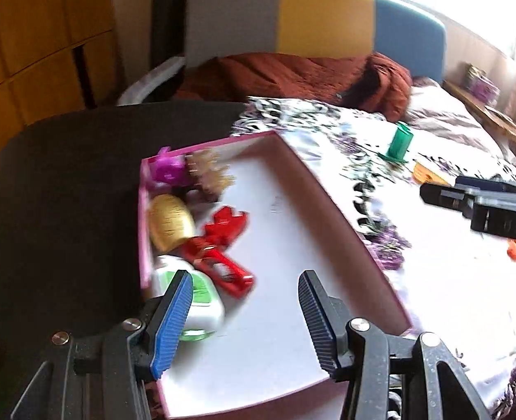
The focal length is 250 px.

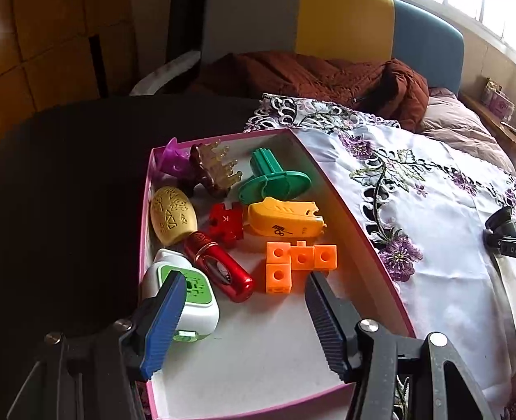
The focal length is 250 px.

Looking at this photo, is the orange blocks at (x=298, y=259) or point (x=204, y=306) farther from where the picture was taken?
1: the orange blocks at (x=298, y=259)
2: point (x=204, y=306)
1

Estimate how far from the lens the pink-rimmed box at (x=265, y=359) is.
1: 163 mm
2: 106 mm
1

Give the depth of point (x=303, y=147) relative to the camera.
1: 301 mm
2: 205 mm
1

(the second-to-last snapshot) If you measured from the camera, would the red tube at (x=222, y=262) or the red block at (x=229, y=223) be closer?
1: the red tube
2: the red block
1

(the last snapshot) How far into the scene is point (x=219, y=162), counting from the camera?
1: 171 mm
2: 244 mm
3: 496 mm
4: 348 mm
2

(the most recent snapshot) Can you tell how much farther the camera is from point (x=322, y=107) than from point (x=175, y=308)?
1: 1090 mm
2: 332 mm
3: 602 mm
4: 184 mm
2

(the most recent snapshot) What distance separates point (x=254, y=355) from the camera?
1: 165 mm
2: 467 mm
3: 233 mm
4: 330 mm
1

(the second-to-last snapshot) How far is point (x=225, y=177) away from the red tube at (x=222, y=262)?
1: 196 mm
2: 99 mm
2

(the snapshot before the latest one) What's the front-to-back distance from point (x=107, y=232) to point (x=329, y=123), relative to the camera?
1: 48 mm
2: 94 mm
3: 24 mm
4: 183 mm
4

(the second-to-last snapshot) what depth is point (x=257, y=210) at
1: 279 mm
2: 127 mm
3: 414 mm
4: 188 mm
1

